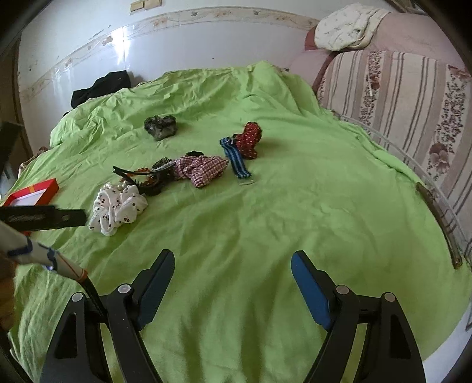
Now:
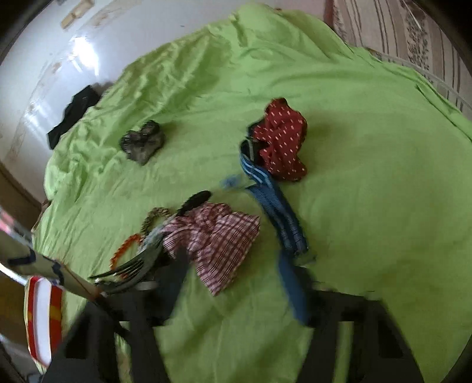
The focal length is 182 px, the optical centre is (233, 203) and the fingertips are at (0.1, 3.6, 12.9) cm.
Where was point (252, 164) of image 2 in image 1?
[229, 143]
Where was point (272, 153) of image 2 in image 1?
[242, 142]
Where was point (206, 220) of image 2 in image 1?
[202, 158]
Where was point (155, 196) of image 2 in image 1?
[166, 154]
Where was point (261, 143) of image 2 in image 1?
[237, 140]
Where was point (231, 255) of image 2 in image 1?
[211, 168]
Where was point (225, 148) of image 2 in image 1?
[216, 143]
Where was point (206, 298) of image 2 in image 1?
[189, 190]
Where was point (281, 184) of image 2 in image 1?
[242, 159]
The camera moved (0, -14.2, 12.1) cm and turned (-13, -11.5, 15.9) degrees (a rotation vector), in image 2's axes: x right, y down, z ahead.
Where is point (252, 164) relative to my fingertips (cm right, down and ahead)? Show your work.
In image 1: (229, 143)
Lens distortion: small
With the camera's turn undone = (229, 143) rotated by (13, 11.5, -15.9) degrees = (243, 91)
Disparity in y = 91 - 164 = -73 px
Pixels from centre = 91 - 203 = -112 px
Depth = (focal length × move down - pixels from centre × move ahead) / disparity = (182 × (-14.2) - (-112) × 12.1) / (-73) = (-2584.4 - (-1355.2)) / (-73) = -1229.2 / (-73) = 16.8 cm
Right of the camera ≈ 1.9 cm
Down from the camera ≈ -3.7 cm
From the fingertips = (right, down, depth) - fingertips = (1.9, -3.7, 16.8) - (0.1, 3.6, 12.9) = (1.8, -7.3, 3.9) cm
Would closing now pinch that exact spot? no
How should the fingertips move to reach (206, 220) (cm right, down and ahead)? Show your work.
In image 1: (202, 158)
Lens distortion: small
With the camera's turn undone = (202, 158) rotated by (13, 11.5, -15.9) degrees = (220, 119)
Disparity in y = 119 - 220 = -101 px
Pixels from centre = 119 - 203 = -84 px
Depth = (focal length × move down - pixels from centre × move ahead) / disparity = (182 × (-14.2) - (-84) × 12.1) / (-101) = (-2584.4 - (-1016.4)) / (-101) = -1568 / (-101) = 15.5 cm
Right of the camera = (x - centre x) × depth / focal length = (206 - 233) × 15.5 / 182 = -2.3 cm
Down from the camera = (y - centre y) × depth / focal length = (220 - 203) × 15.5 / 182 = 1.4 cm
From the fingertips = (right, down, depth) - fingertips = (-2.3, 1.4, 15.5) - (0.1, 3.6, 12.9) = (-2.4, -2.2, 2.6) cm
Would closing now pinch that exact spot? no
